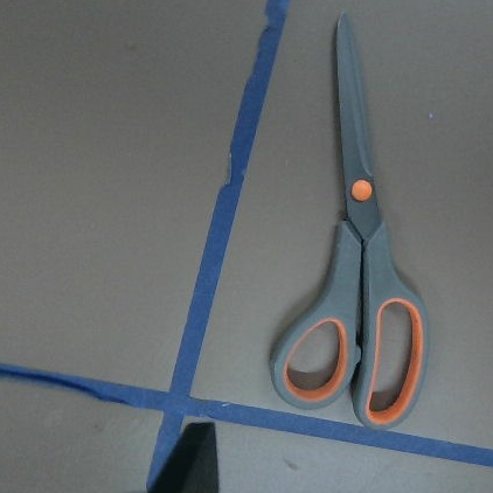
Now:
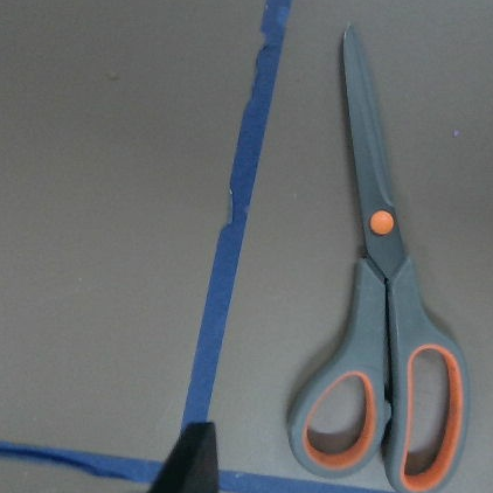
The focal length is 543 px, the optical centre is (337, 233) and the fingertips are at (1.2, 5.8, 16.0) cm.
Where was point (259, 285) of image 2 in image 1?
[251, 240]
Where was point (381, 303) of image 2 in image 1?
[357, 261]
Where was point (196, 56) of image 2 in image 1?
[206, 33]
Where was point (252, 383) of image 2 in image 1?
[241, 325]
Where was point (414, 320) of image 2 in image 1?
[384, 277]
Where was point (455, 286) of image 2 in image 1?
[421, 250]
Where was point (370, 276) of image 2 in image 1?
[349, 236]
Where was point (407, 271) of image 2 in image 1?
[381, 234]
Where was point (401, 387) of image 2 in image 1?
[370, 334]
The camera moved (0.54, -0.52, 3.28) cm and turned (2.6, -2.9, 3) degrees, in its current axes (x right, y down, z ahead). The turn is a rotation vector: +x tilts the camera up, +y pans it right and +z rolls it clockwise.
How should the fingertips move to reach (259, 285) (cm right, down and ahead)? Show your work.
Same point in image 1: (251, 240)
Lens distortion: small
With the camera's turn undone = (251, 240) rotated by (-2.6, 2.9, -3) degrees = (280, 268)
Disparity in x = 280 − 259 = 21 px
Pixels from centre = 280 − 337 = -57 px
Depth = (focal length × move right − pixels from centre × move ahead) ÷ disparity = (543 × 0.54 − (-57) × 3.28) ÷ 21 = (293.22 − (-186.96)) ÷ 21 = 480.18 ÷ 21 = 22.9 cm
Right of the camera = (x − centre x) × depth ÷ focal length = (259 − 337) × 22.9 ÷ 543 = -3.3 cm
Down from the camera = (y − centre y) × depth ÷ focal length = (285 − 233) × 22.9 ÷ 543 = 2.2 cm
From the fingertips = (right, down, depth) − fingertips = (-3.3, 2.2, 22.9) − (1.2, 5.8, 16.0) = (-4.5, -3.6, 6.9) cm
Would the fingertips close on that exact spot? no
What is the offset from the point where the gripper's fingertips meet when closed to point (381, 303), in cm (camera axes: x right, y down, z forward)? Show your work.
Same point in image 1: (357, 261)
Lens distortion: small
With the camera's turn undone = (357, 261) rotated by (-2.6, 2.9, -3) degrees = (387, 284)
Disparity in y = 284 − 303 = -19 px
Pixels from centre = 284 − 233 = 51 px
Depth = (focal length × move down − pixels from centre × move ahead) ÷ disparity = (543 × (-0.52) − 51 × 3.28) ÷ (-19) = (-282.36 − 167.28) ÷ (-19) = -449.64 ÷ (-19) = 23.7 cm
Right of the camera = (x − centre x) × depth ÷ focal length = (381 − 337) × 23.7 ÷ 543 = 1.9 cm
Down from the camera = (y − centre y) × depth ÷ focal length = (303 − 233) × 23.7 ÷ 543 = 3.1 cm
From the fingertips = (right, down, depth) − fingertips = (1.9, 3.1, 23.7) − (1.2, 5.8, 16.0) = (0.7, -2.7, 7.7) cm
Would the fingertips close on that exact spot? no
